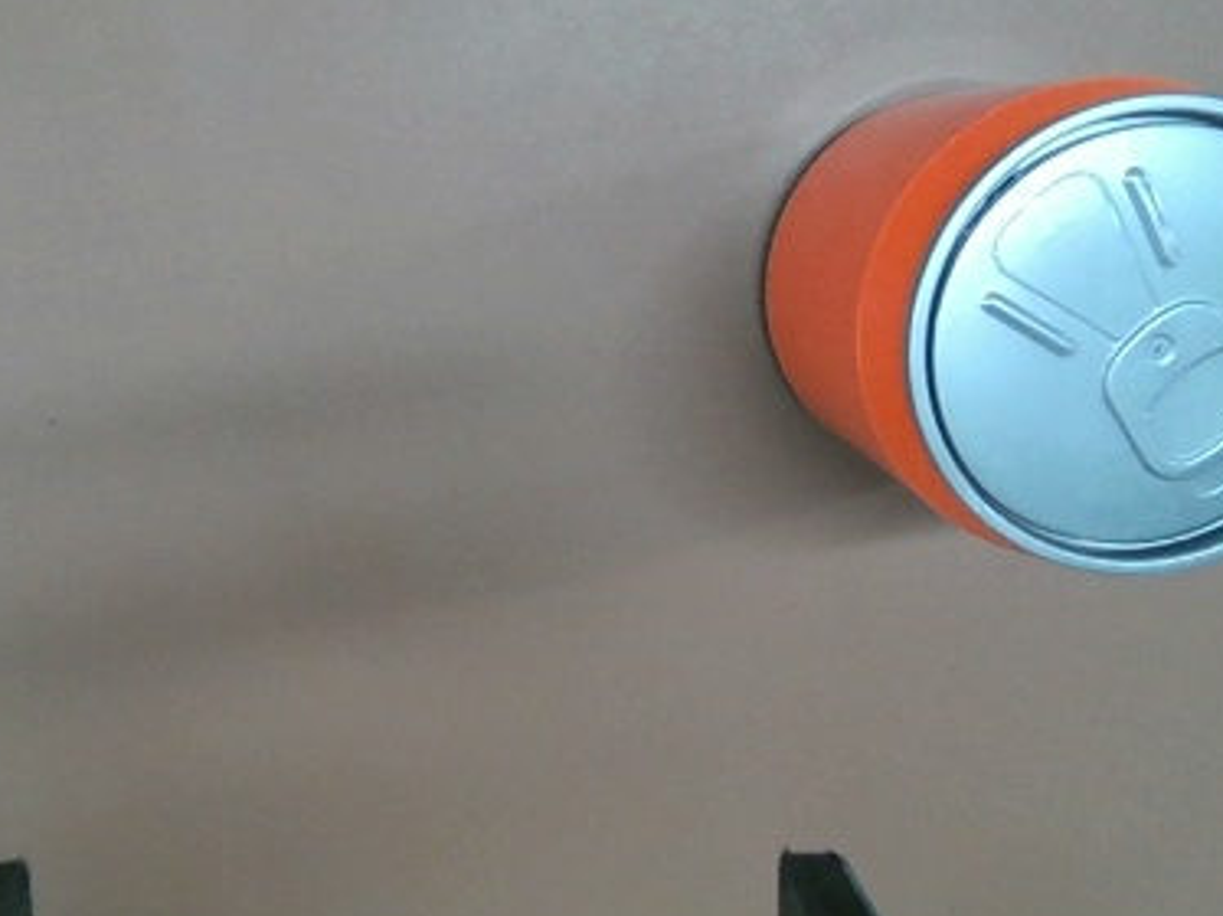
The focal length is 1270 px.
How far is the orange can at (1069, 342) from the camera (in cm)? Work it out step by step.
Physical size ≈ 16.2 cm
Opposite edges: (1009, 546), (1147, 78)
Size in the image = √((1147 − 1009)² + (546 − 78)²) = 488 px
Depth = focal length × physical size ÷ size in the image = 1270 × 16.2 ÷ 488 = 42.2 cm
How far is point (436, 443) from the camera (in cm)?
64.3
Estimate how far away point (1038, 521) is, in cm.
43.7
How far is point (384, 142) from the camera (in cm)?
61.3
